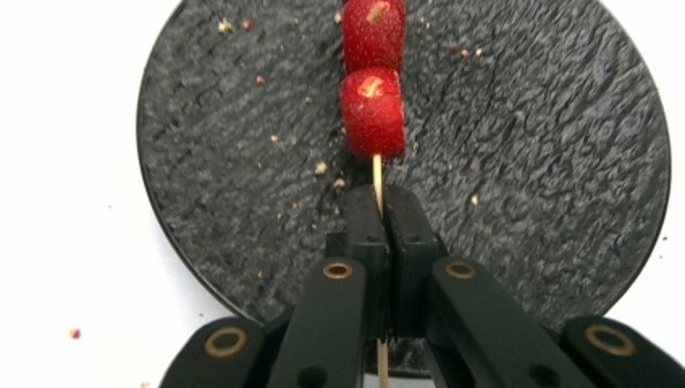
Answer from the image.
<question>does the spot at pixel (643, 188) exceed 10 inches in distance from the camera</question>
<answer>no</answer>
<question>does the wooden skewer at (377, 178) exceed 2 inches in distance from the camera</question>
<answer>yes</answer>
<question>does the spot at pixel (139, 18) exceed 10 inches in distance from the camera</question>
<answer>no</answer>
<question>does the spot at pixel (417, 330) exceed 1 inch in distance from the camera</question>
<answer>yes</answer>
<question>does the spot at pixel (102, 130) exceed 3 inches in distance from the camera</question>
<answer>yes</answer>
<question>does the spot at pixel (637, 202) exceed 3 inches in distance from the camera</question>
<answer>yes</answer>
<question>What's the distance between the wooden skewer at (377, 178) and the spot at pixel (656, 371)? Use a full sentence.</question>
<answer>Measured in 3D, the distance from the wooden skewer at (377, 178) to the spot at pixel (656, 371) is 2.8 inches.</answer>
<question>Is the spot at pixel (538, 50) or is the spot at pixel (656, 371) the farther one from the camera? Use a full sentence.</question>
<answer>Of the spot at pixel (538, 50) and the spot at pixel (656, 371), the one sitting further away is the spot at pixel (538, 50).</answer>
